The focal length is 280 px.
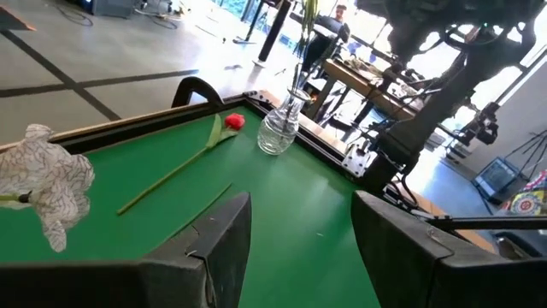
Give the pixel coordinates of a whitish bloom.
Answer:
(47, 184)

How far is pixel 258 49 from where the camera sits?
4.364 meters

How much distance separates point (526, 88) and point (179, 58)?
15.260 feet

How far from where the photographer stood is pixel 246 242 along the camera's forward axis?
0.304 feet

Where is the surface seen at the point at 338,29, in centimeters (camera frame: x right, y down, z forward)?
(81.3, -165.5, 358.7)

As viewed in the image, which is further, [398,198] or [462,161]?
[462,161]

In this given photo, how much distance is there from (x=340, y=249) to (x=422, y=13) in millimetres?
374

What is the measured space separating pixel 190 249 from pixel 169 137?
0.429 meters

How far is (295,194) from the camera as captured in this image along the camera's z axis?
495mm

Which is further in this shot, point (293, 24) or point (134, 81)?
point (293, 24)

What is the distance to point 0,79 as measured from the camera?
1.526 m

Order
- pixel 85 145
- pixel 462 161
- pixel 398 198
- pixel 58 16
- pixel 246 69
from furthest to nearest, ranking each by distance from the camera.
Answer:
pixel 462 161 > pixel 246 69 > pixel 58 16 > pixel 398 198 > pixel 85 145

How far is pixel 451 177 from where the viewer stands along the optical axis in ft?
12.573

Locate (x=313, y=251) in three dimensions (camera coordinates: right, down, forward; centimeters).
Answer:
(5.4, 13.9, 40.5)

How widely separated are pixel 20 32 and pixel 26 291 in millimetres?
2750

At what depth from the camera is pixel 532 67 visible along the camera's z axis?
3.789 metres

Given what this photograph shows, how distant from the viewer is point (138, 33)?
2.850 meters

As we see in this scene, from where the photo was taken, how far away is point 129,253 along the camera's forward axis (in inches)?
11.15
